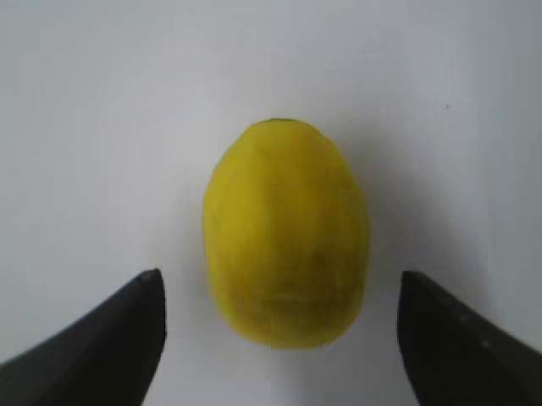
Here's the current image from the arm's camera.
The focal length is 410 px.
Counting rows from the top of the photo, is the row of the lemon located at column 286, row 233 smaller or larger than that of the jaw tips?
smaller
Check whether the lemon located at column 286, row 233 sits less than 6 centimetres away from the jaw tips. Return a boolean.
true
